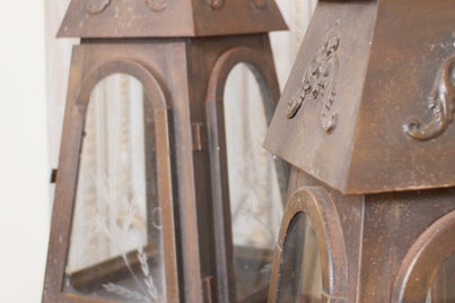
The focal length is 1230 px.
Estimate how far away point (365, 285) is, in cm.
77.4
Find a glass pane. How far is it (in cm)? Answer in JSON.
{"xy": [251, 181], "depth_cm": 113.3}
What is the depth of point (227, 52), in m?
1.09
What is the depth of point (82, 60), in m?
1.09
